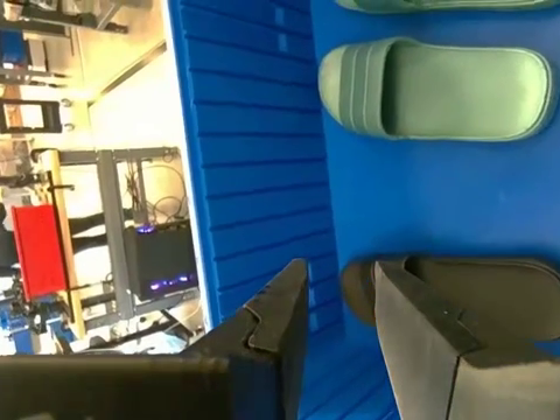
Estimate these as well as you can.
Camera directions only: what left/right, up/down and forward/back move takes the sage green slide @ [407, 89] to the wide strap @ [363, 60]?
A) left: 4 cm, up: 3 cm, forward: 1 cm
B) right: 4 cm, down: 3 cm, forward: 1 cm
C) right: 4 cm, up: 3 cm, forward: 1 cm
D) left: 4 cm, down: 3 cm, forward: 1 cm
A
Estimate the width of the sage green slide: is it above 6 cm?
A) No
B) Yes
B
